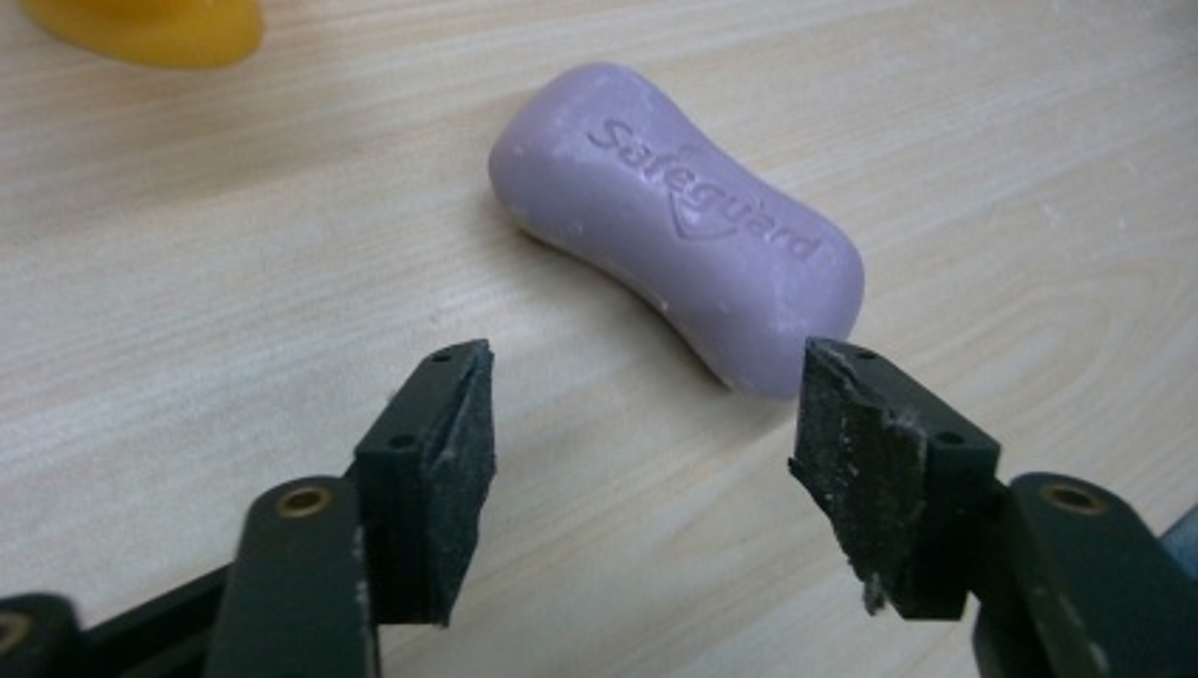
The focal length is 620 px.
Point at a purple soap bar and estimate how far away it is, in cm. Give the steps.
Position in the image: (617, 185)
Edge pixels: (632, 287), (731, 160)
Size in the image = sqrt((731 - 632)^2 + (287 - 160)^2) = 161 px
Real size ≈ 3.5 cm
Depth = focal length * real size / size in the image = 620 * 3.5 / 161 = 13.5 cm
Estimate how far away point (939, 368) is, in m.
0.178
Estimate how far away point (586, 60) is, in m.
0.175
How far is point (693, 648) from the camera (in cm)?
13.6
